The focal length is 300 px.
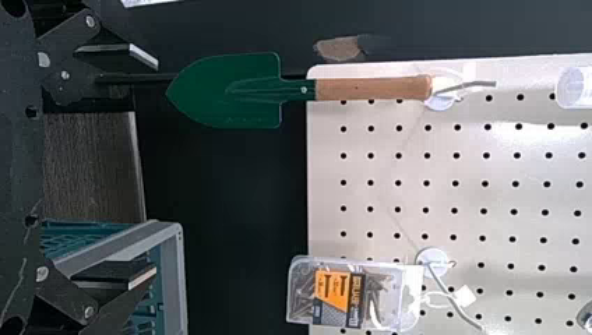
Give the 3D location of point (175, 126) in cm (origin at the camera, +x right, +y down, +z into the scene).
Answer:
(-16.9, -5.6, 42.1)

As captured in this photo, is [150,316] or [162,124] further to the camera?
[162,124]

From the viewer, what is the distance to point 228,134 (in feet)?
1.318

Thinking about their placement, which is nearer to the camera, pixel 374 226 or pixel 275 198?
pixel 374 226

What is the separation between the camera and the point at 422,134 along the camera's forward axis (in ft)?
1.036

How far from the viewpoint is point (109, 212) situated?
410 mm

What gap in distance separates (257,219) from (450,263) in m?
0.237

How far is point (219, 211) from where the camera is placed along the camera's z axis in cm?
42.0

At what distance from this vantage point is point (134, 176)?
1.455 ft

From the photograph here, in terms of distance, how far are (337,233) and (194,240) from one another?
0.706 feet

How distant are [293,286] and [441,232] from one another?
0.552 feet

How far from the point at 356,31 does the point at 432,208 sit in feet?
0.748

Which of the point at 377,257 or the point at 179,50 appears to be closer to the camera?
the point at 377,257

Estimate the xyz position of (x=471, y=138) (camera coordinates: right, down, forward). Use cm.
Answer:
(18.0, -2.8, 30.9)

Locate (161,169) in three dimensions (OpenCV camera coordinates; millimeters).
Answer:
(-195, 5, 435)

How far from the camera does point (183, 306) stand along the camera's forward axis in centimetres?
30.0

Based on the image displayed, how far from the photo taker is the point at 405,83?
233mm

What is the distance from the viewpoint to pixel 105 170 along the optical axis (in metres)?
0.404

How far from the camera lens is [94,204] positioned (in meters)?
0.390

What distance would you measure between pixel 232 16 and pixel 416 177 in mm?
303

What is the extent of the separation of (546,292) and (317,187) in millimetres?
261
